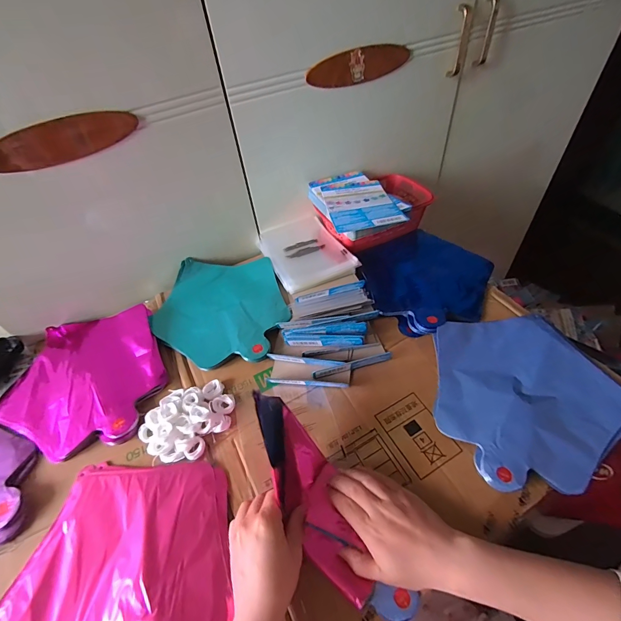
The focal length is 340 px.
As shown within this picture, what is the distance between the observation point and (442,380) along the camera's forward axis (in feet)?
1.55

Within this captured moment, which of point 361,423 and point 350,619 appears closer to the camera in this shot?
point 350,619

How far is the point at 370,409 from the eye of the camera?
1.499 feet

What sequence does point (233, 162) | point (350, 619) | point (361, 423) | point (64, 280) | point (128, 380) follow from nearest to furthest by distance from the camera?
point (350, 619)
point (361, 423)
point (128, 380)
point (64, 280)
point (233, 162)

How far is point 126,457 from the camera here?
0.44 m

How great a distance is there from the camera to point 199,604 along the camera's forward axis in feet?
1.07

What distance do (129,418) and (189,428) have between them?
0.309 ft

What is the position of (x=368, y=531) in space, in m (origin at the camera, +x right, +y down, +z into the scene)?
(0.058, 0.222, 0.341)

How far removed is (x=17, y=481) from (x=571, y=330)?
1.10 m

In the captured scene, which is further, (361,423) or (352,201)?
(352,201)

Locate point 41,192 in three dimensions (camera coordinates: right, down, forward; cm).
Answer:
(-40.5, -17.8, 51.3)

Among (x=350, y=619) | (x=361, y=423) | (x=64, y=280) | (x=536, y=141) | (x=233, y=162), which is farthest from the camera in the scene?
(x=536, y=141)

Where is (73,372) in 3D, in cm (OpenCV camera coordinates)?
(-36.8, 9.6, 53.0)

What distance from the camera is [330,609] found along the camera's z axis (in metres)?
0.33

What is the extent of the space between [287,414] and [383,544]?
0.521 feet

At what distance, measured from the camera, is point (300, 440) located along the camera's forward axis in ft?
1.31

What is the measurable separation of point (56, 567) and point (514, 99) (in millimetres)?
1503

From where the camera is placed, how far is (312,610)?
0.33m

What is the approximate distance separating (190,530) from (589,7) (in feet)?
4.30

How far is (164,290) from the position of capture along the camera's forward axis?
2.223 ft

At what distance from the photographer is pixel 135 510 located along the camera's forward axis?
0.38m

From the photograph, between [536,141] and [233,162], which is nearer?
[233,162]

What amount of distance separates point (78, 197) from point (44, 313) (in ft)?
0.67
